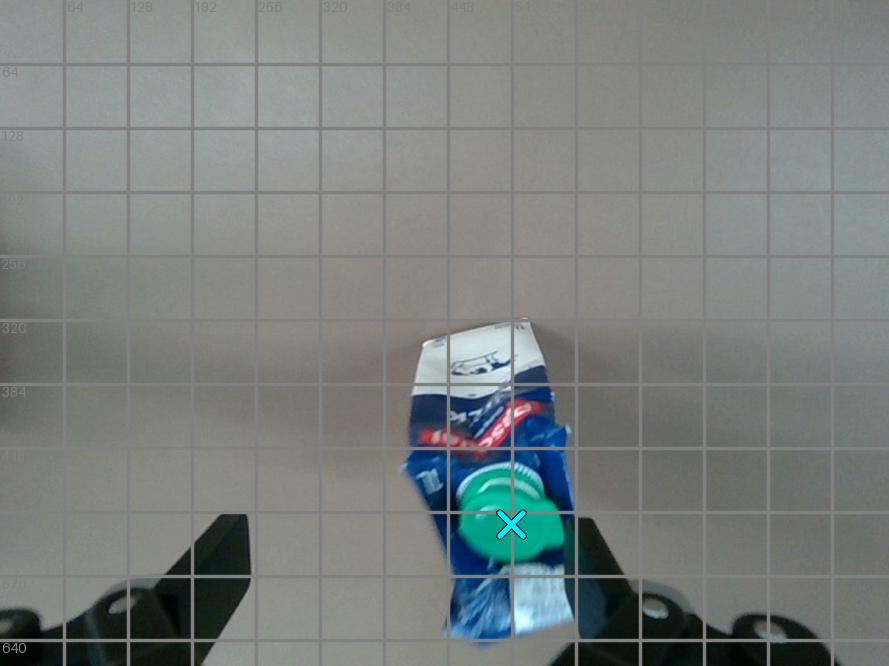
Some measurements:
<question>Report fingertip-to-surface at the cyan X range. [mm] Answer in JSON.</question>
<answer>{"result_mm": 37}</answer>
